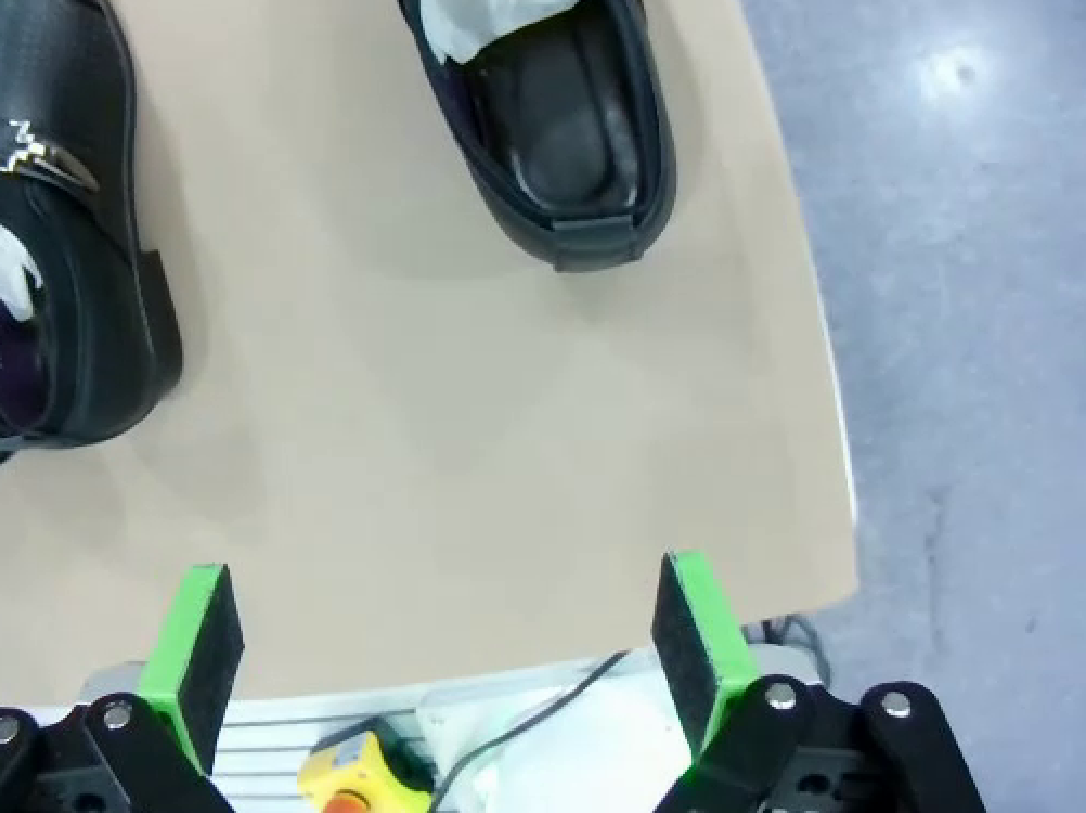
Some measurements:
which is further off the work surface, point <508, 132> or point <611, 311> point <508, 132>
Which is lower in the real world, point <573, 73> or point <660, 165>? point <573, 73>
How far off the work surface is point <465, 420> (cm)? 0.0
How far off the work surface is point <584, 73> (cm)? 3.6
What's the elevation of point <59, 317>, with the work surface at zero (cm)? 8.0
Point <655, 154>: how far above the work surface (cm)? 7.6
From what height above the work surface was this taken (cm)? 32.6
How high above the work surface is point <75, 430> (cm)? 8.1
